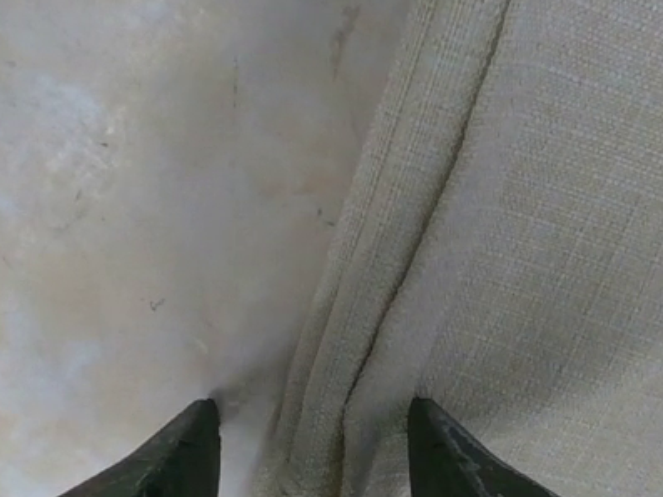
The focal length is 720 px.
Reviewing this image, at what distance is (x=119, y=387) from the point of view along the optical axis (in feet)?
0.478

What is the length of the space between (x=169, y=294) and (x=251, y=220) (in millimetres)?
22

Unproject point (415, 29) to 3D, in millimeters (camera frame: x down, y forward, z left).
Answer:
(-37, 125, -14)

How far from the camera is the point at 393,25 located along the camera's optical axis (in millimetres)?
125

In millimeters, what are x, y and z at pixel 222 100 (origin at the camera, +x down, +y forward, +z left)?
(-25, 127, 19)

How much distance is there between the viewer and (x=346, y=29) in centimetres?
12.5

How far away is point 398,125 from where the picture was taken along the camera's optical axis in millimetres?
130

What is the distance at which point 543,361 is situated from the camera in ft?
0.478

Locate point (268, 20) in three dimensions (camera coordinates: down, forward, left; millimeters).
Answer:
(-38, 123, 11)

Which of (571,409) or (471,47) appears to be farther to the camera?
(571,409)

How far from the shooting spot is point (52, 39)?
0.122 meters

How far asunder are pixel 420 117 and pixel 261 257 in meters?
0.039

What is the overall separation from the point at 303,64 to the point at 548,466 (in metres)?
0.099

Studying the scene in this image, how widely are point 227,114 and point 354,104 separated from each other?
0.022 m

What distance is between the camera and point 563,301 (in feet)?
0.462

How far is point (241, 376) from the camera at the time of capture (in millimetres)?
147

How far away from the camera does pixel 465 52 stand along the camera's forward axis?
0.125m

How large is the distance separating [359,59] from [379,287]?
0.136 ft

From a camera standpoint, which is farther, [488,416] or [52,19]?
[488,416]

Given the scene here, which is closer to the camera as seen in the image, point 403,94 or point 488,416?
point 403,94

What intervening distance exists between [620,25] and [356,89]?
46 millimetres
